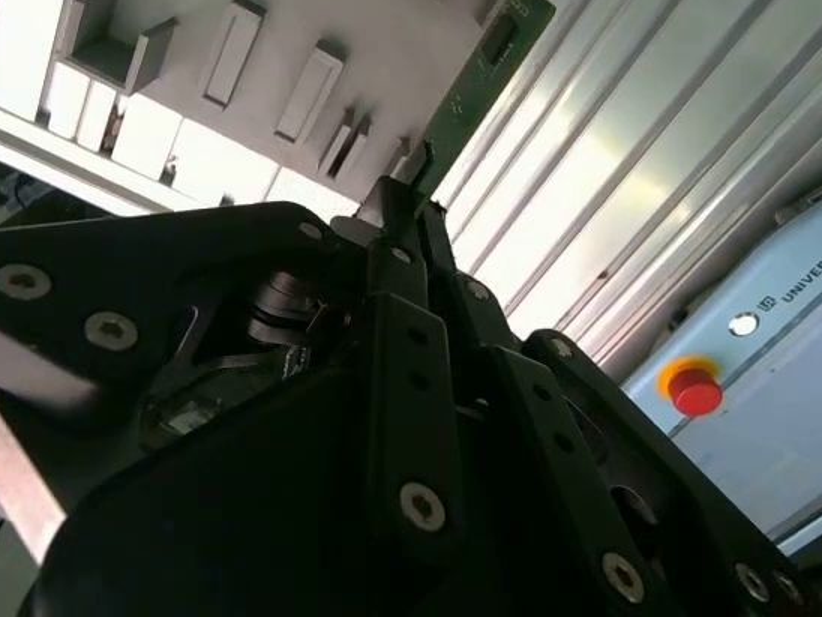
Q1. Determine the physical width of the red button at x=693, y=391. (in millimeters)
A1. My estimate is 28 millimeters.

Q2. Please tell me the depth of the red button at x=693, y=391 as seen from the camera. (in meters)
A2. Around 0.36 meters.

